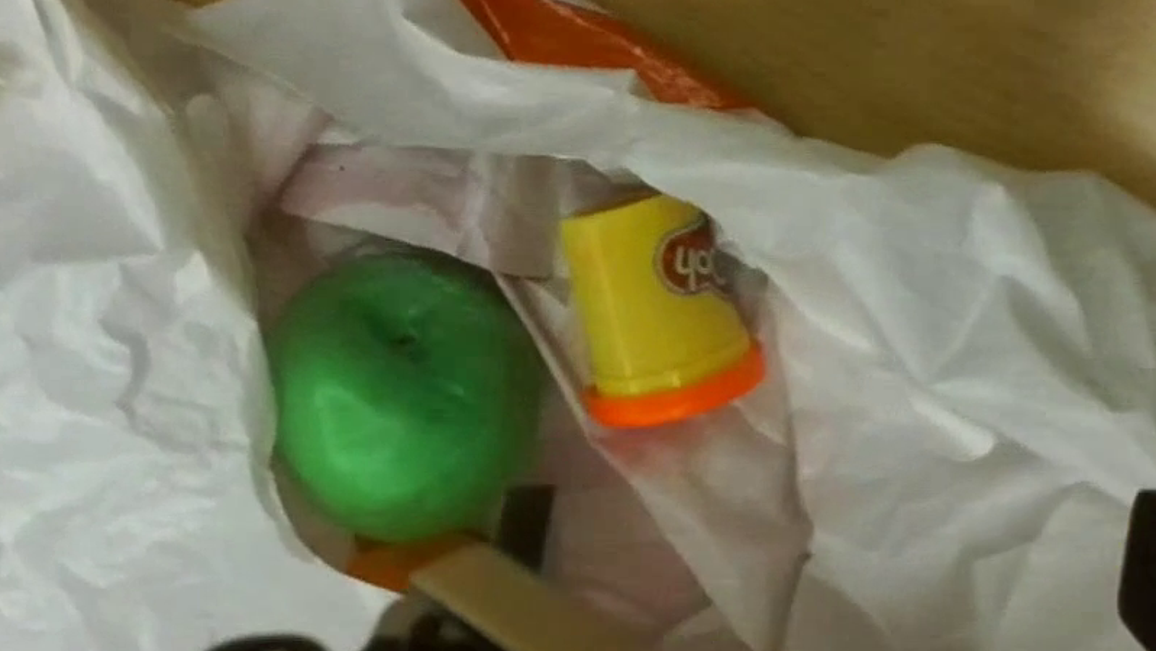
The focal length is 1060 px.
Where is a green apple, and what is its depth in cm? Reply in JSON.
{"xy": [401, 392], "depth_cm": 27.8}
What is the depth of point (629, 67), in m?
0.27
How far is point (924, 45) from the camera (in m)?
0.26
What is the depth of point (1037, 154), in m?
0.27
